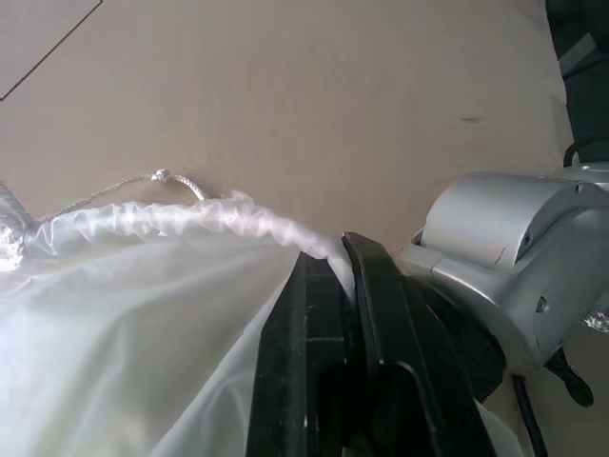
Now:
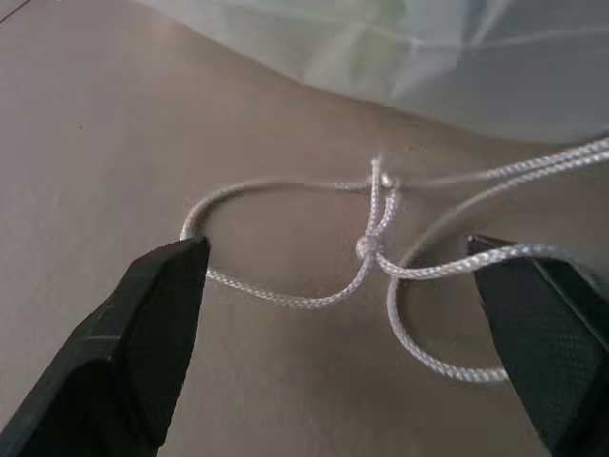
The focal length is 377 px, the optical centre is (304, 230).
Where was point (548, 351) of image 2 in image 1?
on the gripper
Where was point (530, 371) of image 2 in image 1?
on the gripper
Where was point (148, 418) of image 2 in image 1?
on the gripper
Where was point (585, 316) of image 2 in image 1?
on the gripper
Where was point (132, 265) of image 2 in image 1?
on the gripper
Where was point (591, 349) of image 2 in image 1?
on the gripper
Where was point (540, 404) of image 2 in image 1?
on the gripper
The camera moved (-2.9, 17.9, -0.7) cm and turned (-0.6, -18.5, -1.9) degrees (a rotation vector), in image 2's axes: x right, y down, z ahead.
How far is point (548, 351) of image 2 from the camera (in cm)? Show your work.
Match in image 1: it moves with the camera, so can't triangulate
Estimated depth ≈ 7.0 cm
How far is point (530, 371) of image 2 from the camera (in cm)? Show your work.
Match in image 1: it moves with the camera, so can't triangulate
Estimated depth ≈ 7.5 cm
